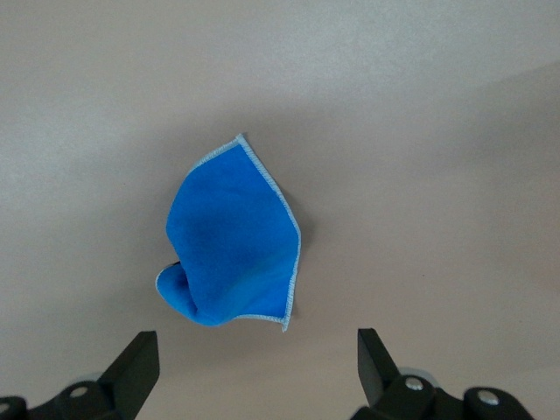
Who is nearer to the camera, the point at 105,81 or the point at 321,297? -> point at 105,81
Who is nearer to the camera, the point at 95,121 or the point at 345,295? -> point at 95,121
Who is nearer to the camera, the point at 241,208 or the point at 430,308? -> point at 241,208
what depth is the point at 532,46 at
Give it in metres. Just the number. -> 0.284
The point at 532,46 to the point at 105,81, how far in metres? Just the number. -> 0.374
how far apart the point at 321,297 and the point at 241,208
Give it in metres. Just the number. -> 0.138
